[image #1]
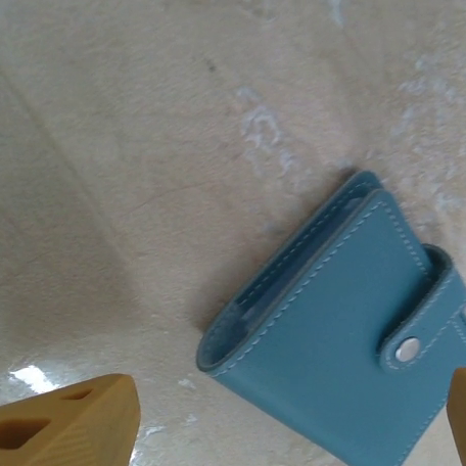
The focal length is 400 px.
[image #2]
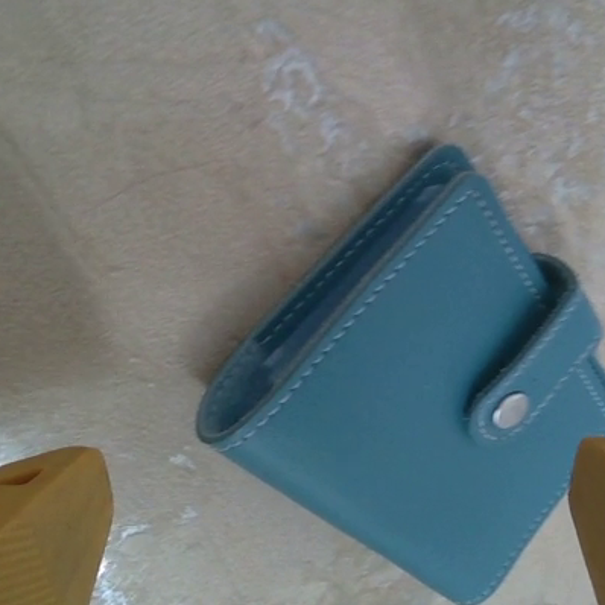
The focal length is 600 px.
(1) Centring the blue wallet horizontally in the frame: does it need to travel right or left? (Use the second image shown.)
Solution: left
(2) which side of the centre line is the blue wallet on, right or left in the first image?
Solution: right
